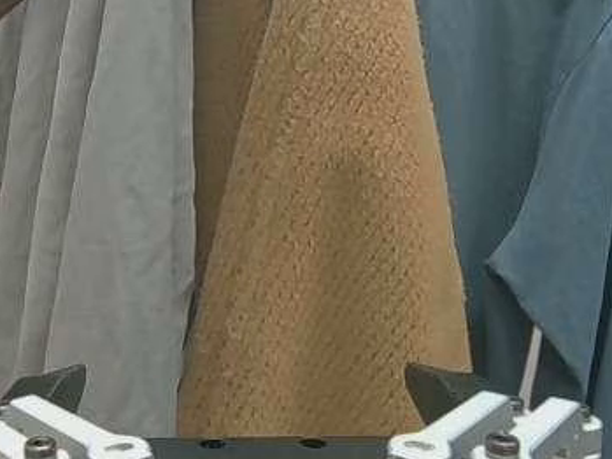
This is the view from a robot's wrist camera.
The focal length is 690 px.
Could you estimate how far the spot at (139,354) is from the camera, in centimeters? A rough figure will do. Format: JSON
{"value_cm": 31}
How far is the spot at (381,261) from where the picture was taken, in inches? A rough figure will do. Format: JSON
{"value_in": 12}
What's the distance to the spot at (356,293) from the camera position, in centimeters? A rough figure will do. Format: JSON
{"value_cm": 30}
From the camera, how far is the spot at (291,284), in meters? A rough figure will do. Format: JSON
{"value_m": 0.30}
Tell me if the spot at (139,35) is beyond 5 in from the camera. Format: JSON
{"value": true}
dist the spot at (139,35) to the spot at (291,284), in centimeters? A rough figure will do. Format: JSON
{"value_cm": 13}
